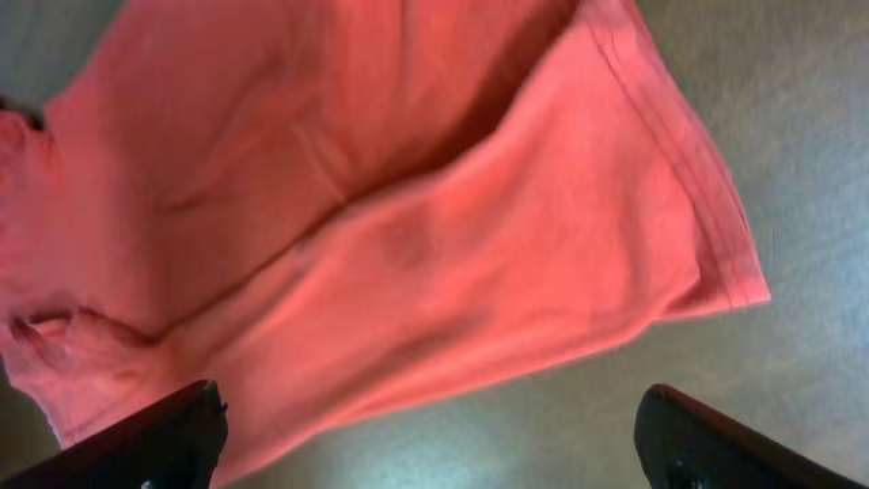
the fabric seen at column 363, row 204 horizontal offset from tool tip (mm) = left 43
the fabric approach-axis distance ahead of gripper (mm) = 187
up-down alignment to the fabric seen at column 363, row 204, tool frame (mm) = down 21
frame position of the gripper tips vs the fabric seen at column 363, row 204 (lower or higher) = lower
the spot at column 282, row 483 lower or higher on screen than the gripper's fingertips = lower
